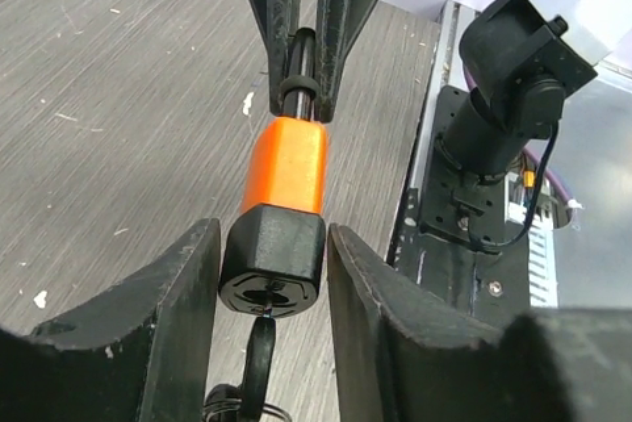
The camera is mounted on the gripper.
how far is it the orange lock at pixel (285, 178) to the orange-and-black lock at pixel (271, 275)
0.024 m
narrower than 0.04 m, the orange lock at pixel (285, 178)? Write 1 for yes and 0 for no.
1
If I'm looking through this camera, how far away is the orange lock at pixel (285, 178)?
0.121 m
